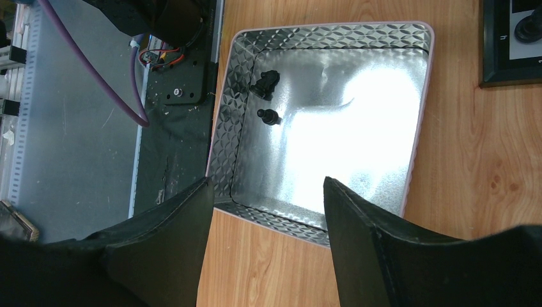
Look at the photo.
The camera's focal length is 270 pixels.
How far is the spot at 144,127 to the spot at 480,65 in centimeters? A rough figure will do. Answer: 38 cm
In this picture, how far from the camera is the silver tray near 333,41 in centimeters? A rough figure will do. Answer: 25 cm
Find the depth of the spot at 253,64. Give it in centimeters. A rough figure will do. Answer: 30 cm
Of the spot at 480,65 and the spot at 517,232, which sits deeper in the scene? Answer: the spot at 480,65
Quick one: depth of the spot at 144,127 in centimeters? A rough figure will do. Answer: 38 cm
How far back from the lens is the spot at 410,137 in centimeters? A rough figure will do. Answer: 23 cm
